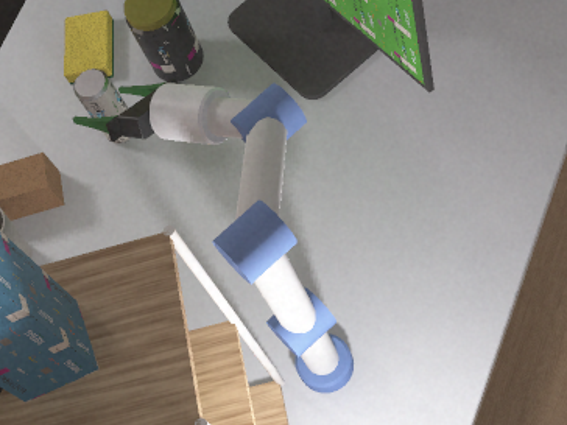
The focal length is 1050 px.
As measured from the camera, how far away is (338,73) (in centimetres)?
157.3

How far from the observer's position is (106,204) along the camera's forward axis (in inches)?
61.85

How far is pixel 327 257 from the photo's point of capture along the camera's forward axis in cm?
146.2

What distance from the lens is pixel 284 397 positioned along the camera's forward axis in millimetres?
1389

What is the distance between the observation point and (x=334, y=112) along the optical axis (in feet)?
5.113

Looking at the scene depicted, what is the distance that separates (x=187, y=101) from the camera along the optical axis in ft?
3.872

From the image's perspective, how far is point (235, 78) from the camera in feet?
5.312

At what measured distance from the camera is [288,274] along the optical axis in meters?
1.083

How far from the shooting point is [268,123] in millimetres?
1119

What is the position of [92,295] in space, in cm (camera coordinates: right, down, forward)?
(-17.2, 7.4, 94.4)
